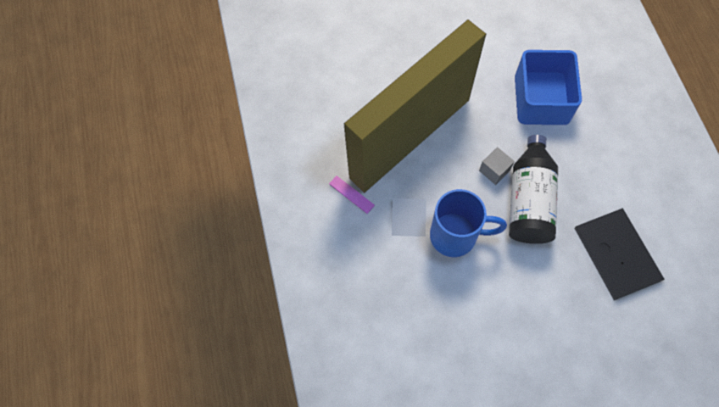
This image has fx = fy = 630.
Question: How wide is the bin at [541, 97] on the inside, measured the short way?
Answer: 3 in

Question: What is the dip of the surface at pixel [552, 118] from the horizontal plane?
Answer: 90 degrees

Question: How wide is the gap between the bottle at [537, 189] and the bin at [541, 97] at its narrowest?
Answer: 2 in

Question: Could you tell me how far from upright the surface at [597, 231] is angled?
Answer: 90 degrees

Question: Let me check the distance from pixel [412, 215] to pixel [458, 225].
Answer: 3 in

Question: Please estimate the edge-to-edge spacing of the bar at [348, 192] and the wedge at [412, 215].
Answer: 1 in

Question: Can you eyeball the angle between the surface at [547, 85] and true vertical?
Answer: 90 degrees

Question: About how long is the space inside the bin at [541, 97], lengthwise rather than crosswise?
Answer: 4 in

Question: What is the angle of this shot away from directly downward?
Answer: 22 degrees

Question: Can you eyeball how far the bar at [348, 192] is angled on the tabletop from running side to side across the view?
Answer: 40 degrees

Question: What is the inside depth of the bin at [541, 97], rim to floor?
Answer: 2 in

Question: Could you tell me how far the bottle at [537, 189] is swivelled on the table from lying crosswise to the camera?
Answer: 82 degrees

